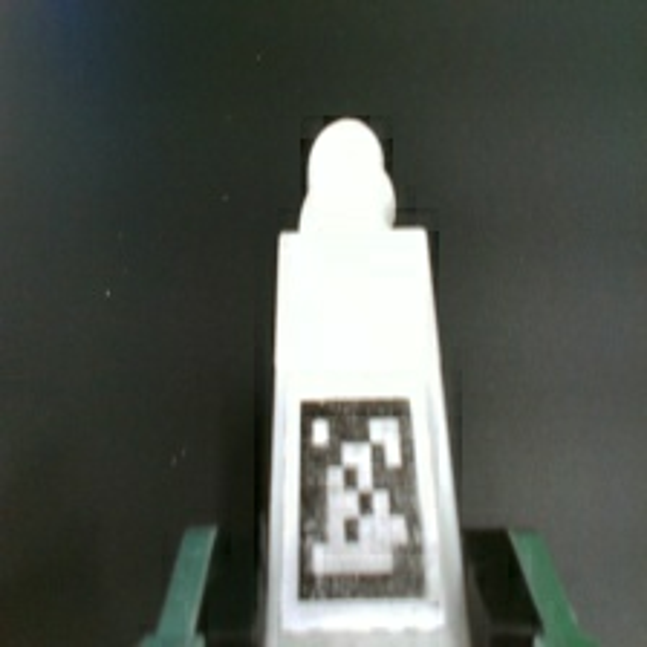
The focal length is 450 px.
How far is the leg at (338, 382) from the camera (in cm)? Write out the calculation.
True span ≈ 2.5 cm
Edge pixels: (275, 382), (440, 382)
Span in the image = 440 − 275 = 165 px
Depth = focal length × true span ÷ span in the image = 450 × 2.5 ÷ 165 = 6.8 cm
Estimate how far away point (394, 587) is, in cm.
6.8
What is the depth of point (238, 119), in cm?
15.0
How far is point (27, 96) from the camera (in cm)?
15.7
